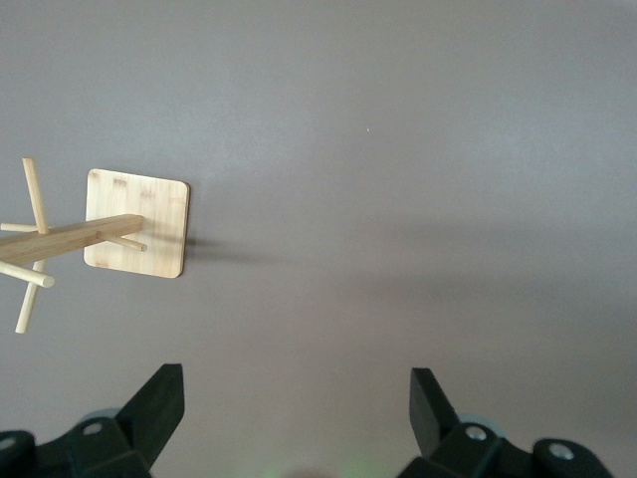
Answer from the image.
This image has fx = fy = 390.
measured depth of the spot at <314, 388> = 0.68 meters
estimated 3D distance, the spot at <256, 230> to the spot at <314, 388> = 0.30 meters
the spot at <10, 257> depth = 0.36 meters
measured depth of the spot at <256, 230> = 0.64 meters
the spot at <221, 107> camera depth = 0.60 meters
camera range to the spot at <529, 341> = 0.66 meters
measured distance the spot at <426, 211> to the spot at <222, 307> = 0.38 meters
